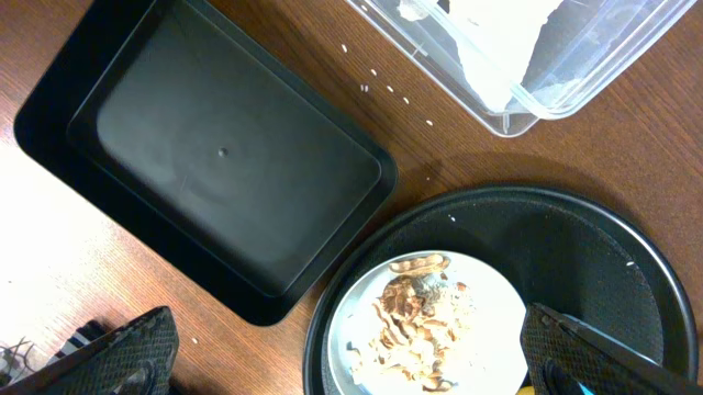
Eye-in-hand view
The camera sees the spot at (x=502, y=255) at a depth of 13 inches.
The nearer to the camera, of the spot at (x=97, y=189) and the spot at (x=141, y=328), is the spot at (x=141, y=328).
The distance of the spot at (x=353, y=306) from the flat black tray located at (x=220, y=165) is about 7 inches.
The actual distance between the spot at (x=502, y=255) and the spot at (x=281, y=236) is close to 8 inches.
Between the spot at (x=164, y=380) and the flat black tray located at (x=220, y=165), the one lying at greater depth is the flat black tray located at (x=220, y=165).
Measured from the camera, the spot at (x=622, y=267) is 13 inches away.
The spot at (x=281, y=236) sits 13 inches from the camera.
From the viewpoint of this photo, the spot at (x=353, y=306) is 13 inches away.
